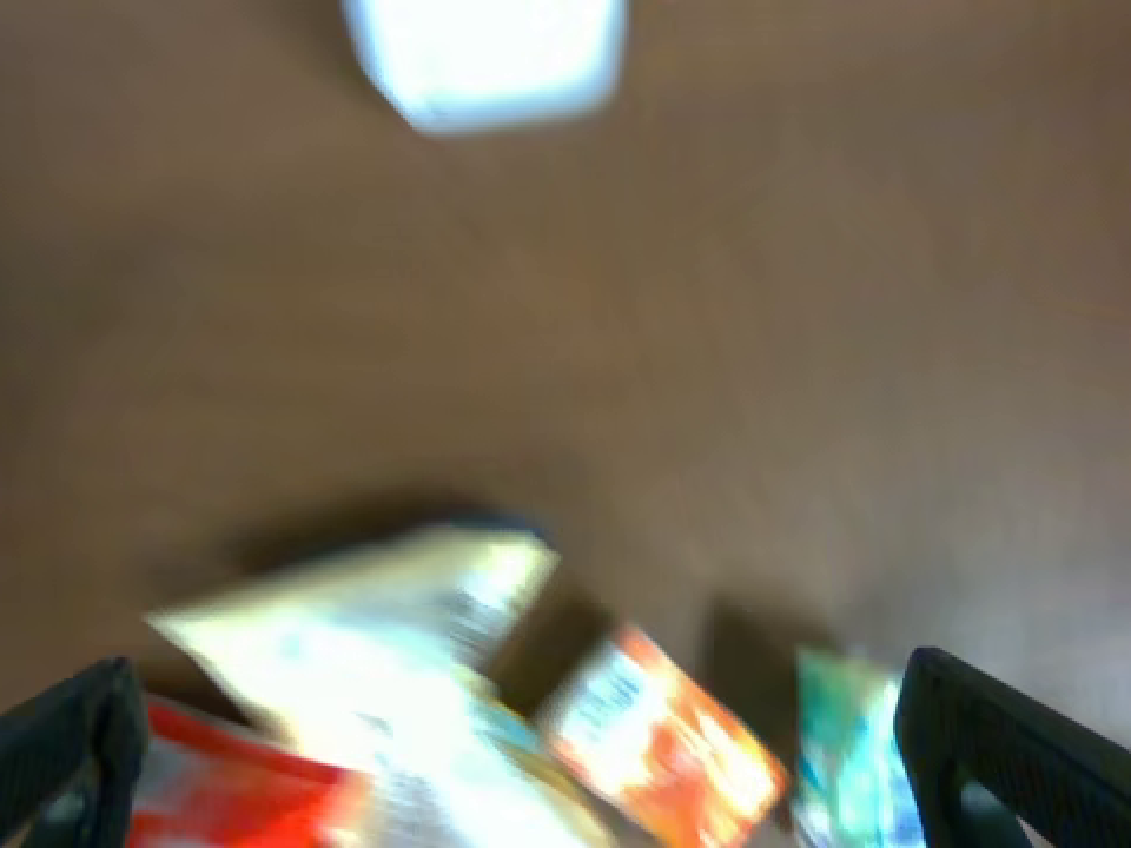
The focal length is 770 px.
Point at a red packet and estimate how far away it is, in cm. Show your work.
Position in the image: (649, 740)
Edge pixels: (615, 805), (712, 698)
Size in pixels = √((712 - 615)² + (805 - 698)²) = 144 px
True size ≈ 4.8 cm
Distance = focal length × true size / size in pixels = 770 × 4.8 / 144 = 25.7 cm
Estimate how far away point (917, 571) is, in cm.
29.0
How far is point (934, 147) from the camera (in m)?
0.31
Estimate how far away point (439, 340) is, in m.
0.29
